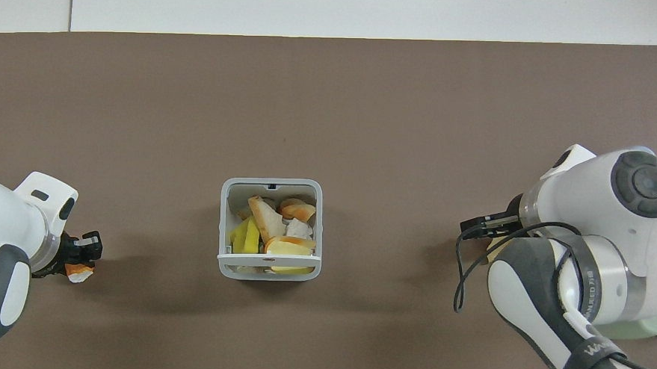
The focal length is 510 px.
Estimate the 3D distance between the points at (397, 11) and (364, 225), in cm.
40.3
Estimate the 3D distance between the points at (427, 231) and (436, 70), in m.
0.295
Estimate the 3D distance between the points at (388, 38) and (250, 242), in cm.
46.0
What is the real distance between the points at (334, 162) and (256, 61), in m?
0.233
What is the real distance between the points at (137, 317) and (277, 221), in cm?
28.5
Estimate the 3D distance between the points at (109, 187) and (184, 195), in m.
0.131
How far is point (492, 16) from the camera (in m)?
0.943
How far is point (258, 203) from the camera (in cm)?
82.2
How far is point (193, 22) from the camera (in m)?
0.933
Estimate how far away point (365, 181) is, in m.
0.894
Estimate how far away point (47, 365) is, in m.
0.839
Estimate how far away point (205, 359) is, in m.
0.851
